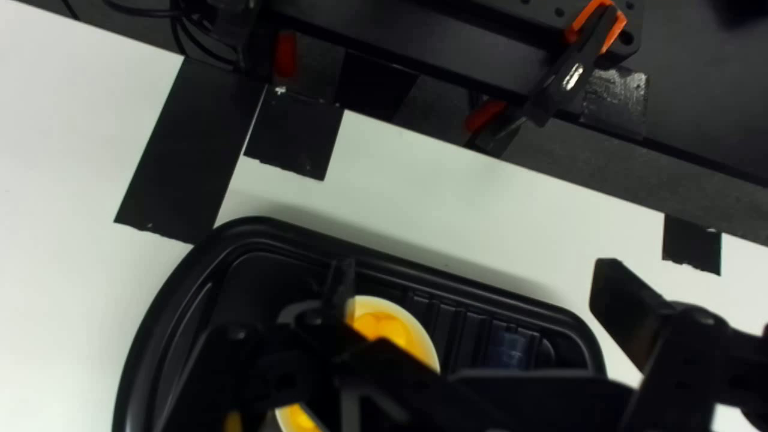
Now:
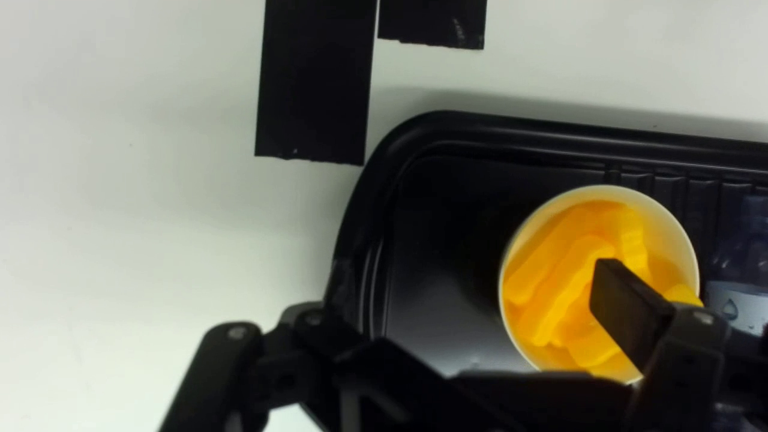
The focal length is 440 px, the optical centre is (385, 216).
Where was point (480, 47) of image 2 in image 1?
[321, 178]
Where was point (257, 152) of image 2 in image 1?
[116, 220]
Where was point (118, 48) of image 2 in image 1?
[27, 117]
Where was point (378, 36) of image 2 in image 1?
[243, 154]
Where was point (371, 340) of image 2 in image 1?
on the gripper
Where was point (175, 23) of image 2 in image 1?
[82, 110]
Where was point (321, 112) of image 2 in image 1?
[181, 199]
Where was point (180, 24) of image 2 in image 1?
[86, 111]
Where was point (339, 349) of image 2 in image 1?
on the gripper
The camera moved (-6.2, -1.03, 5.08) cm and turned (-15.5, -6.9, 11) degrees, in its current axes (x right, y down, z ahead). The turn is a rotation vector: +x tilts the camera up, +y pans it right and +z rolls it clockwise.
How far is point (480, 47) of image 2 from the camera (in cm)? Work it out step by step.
In image 1: (321, 178)
Lens distortion: small
With the camera's turn undone = (321, 178) rotated by (15.5, 6.9, -11) degrees = (354, 63)
Parallax in x = 354 - 480 = -126 px
Pixels from centre = 354 - 385 = -31 px
Depth = (focal length × move right - pixels from centre × move ahead) / parallax = (440 × (-6.2) - (-31) × 5.08) / (-126) = (-2728 - (-157.48)) / (-126) = -2570.52 / (-126) = 20.4 cm
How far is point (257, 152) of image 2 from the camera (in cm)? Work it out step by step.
In image 1: (116, 220)
Lens distortion: small
With the camera's turn undone = (116, 220) rotated by (15.5, 6.9, -11) degrees = (174, 148)
Parallax in x = 174 - 257 = -83 px
Pixels from centre = 174 - 385 = -211 px
Depth = (focal length × move right - pixels from centre × move ahead) / parallax = (440 × (-6.2) - (-211) × 5.08) / (-83) = (-2728 - (-1071.88)) / (-83) = -1656.12 / (-83) = 20.0 cm
